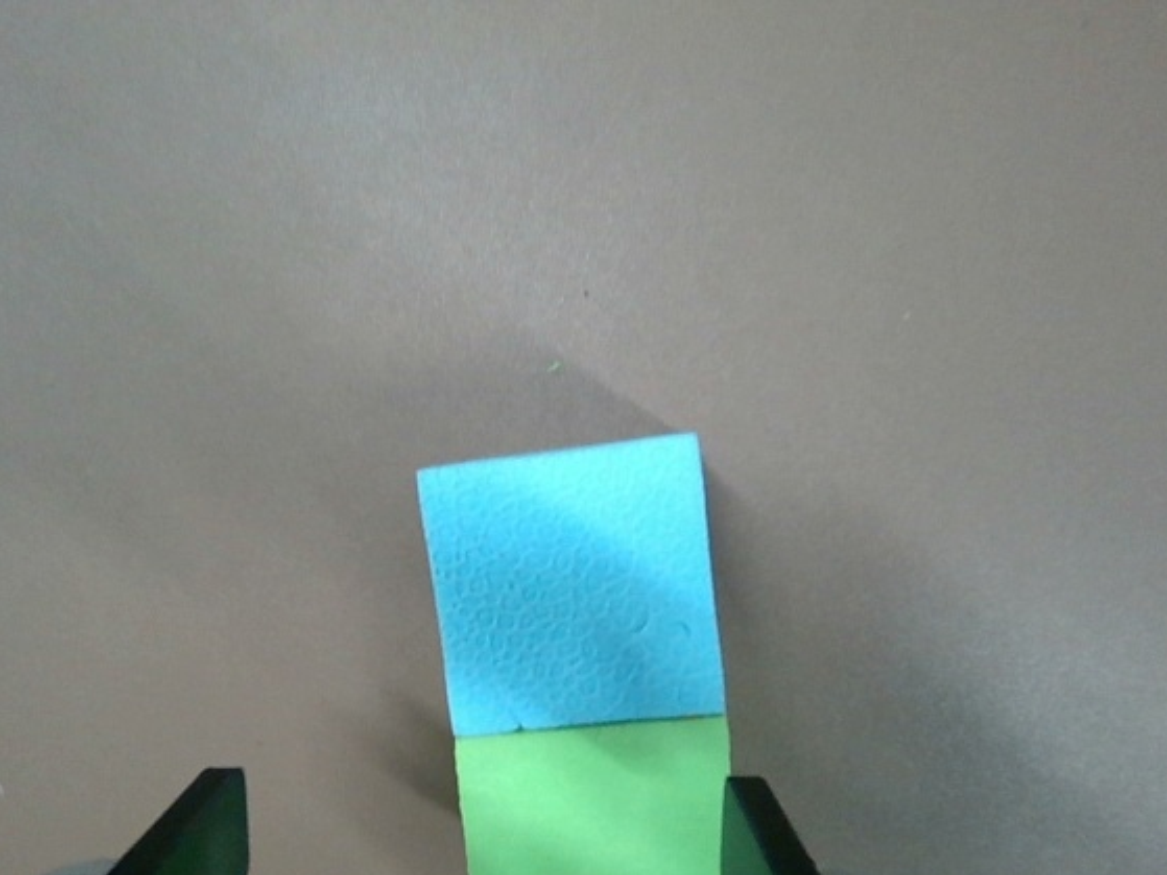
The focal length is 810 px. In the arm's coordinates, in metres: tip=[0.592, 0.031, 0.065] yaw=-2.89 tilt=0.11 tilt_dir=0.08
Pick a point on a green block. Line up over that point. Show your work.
Green block: pixel (593, 823)
Where the gripper would land: (497, 788)
Gap right in the picture: about 0.021 m
Gap up in the picture: about -0.007 m
Picture right, in the arm's axes = (cos(yaw), sin(yaw)) = (cos(-2.89), sin(-2.89)) = (-0.969, -0.249)
Picture up, in the arm's axes = (-sin(yaw), cos(yaw)) = (0.249, -0.969)
Move = gap right * picture right + gap up * picture up = 0.021 * (-0.969, -0.249) + (-0.007) * (0.249, -0.969) = (-0.022, 0.002) m
New position = tip + move = (0.592, 0.031) + (-0.022, 0.002) = (0.570, 0.033) m
Distance to move = sqrt((-0.022)^2 + 0.002^2) = 0.022 m
Lined up before moving (within 0.02 m)? 0.022 >= 0.02, so no
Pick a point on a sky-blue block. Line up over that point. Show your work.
Sky-blue block: pixel (568, 558)
Where the gripper would land: (497, 788)
Gap right in the picture: about 0.016 m
Gap up in the picture: about 0.052 m
Picture right, in the arm's axes = (cos(yaw), sin(yaw)) = (cos(-2.89), sin(-2.89)) = (-0.969, -0.249)
Picture up, in the arm's axes = (-sin(yaw), cos(yaw)) = (0.249, -0.969)
Move = gap right * picture right + gap up * picture up = 0.016 * (-0.969, -0.249) + 0.052 * (0.249, -0.969) = (-0.003, -0.054) m
New position = tip + move = (0.592, 0.031) + (-0.003, -0.054) = (0.589, -0.023) m
Distance to move = sqrt((-0.003)^2 + (-0.054)^2) = 0.054 m
Lined up before moving (within 0.02 m)? 0.054 >= 0.02, so no
